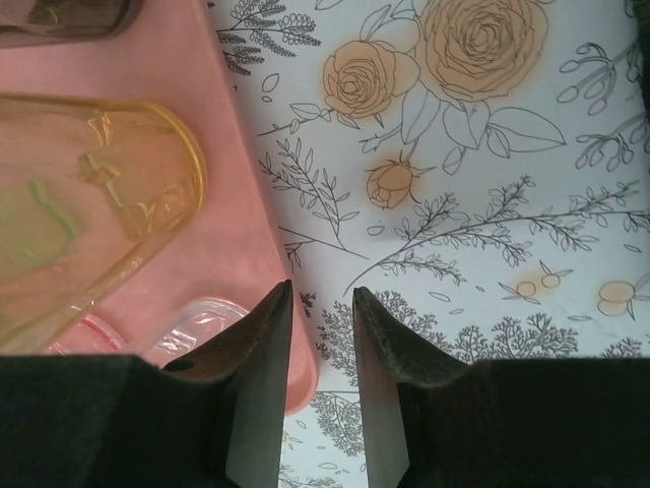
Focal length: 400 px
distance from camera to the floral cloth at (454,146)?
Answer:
about 0.142 m
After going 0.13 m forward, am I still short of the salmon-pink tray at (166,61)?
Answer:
no
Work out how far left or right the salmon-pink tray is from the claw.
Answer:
0.062 m to the left
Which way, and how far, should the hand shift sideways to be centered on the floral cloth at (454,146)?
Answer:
0.047 m to the right
